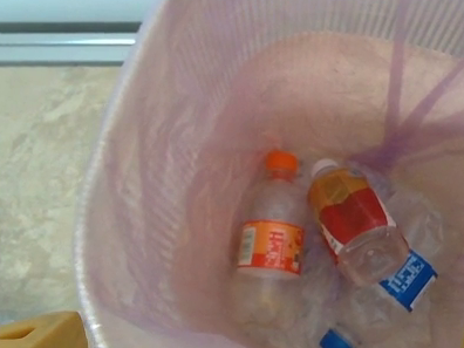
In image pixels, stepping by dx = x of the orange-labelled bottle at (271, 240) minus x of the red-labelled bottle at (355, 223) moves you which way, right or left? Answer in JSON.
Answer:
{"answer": "left"}
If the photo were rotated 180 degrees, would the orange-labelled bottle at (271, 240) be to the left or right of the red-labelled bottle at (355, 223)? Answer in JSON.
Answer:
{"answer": "right"}
